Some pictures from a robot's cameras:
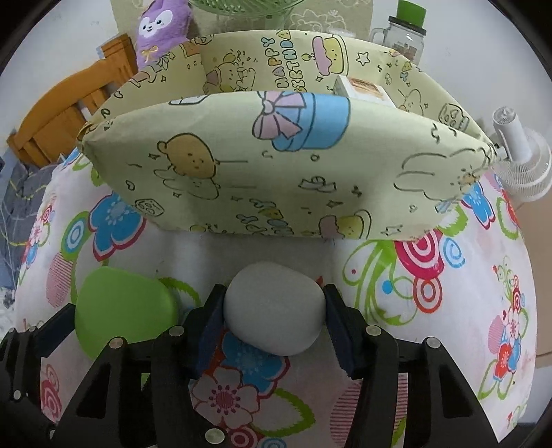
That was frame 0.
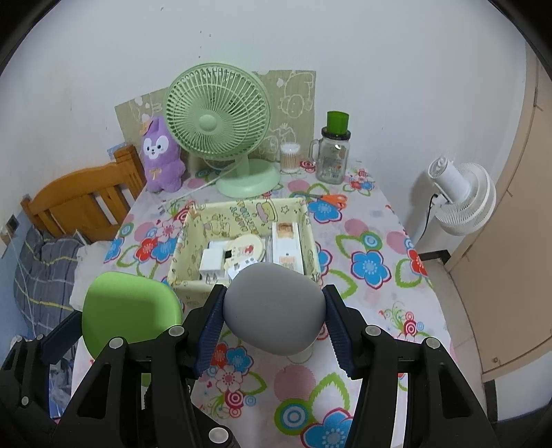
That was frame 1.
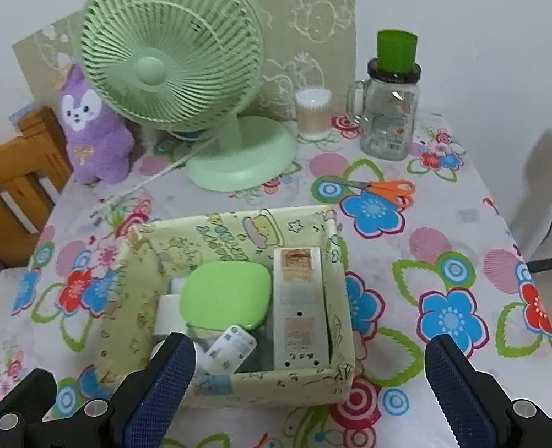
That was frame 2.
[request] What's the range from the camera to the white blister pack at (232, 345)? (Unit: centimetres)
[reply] 25.9 cm
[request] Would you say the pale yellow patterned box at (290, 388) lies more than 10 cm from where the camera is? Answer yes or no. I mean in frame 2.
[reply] yes
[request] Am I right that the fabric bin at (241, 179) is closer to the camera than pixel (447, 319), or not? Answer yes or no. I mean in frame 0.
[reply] yes
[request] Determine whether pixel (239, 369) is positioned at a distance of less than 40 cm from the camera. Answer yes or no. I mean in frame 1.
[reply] yes
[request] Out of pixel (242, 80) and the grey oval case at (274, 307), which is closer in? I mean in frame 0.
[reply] the grey oval case at (274, 307)
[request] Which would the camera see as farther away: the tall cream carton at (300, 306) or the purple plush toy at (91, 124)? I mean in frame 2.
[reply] the purple plush toy
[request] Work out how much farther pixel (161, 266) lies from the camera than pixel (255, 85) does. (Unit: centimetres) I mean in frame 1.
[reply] 8.6 cm
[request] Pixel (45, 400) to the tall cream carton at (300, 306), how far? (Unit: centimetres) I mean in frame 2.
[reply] 21.1 cm
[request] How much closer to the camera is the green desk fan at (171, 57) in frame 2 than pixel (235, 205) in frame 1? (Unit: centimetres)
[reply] 6.2 cm
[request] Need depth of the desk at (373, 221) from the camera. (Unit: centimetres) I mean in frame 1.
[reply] 43.5 cm
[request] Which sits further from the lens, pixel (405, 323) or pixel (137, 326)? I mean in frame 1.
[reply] pixel (405, 323)
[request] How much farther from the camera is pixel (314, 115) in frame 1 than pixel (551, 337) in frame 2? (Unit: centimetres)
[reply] 26.4 cm
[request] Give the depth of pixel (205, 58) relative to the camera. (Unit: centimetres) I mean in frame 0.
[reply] 13.6 cm
